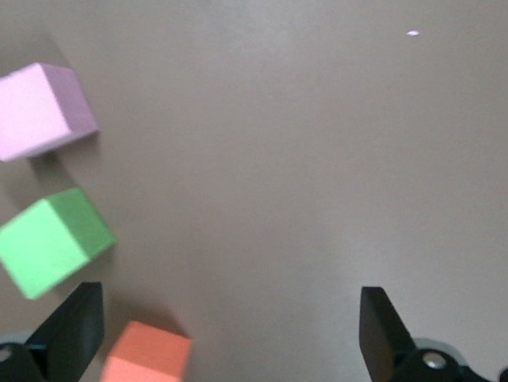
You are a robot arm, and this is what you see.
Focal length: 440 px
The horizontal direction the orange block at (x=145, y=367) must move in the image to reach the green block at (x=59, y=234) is left.
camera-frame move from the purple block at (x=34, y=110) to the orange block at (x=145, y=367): 0.082 m to the right, 0.209 m down and 0.016 m forward
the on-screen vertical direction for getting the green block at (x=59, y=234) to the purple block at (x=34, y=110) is up
